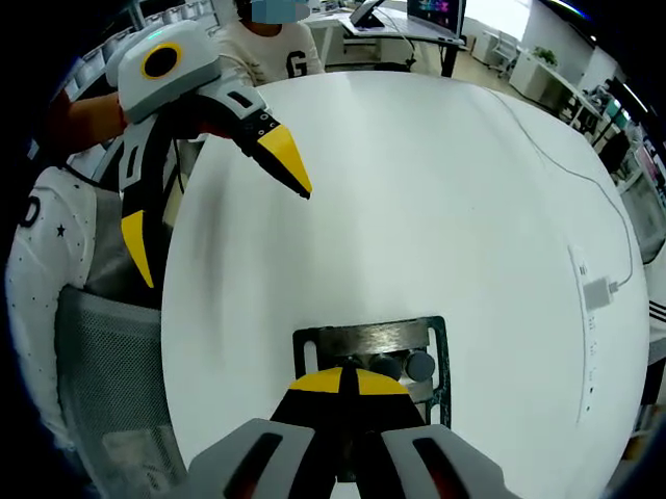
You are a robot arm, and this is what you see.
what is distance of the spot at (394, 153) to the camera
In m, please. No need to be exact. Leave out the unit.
0.25
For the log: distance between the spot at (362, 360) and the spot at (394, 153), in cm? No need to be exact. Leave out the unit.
24
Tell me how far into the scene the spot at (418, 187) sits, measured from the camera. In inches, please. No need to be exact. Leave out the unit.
9
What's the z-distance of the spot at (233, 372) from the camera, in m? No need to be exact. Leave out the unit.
0.18
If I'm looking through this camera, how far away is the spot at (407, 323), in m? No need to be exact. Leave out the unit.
0.15
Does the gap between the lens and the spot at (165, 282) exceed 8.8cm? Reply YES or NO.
YES
